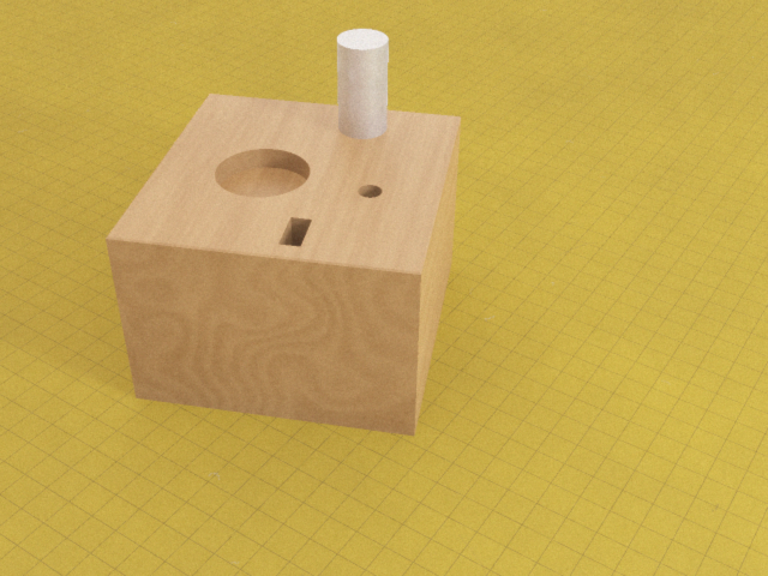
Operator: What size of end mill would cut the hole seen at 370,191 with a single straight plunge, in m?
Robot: 0.007 metres.
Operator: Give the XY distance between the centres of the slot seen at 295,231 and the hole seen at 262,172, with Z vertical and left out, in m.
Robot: 0.034 metres.
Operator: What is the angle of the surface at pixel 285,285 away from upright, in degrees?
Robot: 0°.
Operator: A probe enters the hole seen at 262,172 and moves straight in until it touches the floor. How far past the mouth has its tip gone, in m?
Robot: 0.007 metres.
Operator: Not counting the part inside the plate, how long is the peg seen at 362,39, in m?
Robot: 0.030 metres.
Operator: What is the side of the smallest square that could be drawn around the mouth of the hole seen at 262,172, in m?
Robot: 0.028 metres.
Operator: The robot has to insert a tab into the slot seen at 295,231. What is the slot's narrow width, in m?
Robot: 0.006 metres.
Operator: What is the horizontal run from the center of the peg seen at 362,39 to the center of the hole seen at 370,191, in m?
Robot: 0.039 metres.
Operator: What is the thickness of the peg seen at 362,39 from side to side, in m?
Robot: 0.015 metres.
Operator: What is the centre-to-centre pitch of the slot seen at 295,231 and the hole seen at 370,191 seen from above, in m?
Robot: 0.029 metres.
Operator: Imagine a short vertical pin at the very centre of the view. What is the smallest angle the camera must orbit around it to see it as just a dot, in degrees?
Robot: 53°.
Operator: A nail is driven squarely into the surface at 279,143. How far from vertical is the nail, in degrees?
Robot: 1°.
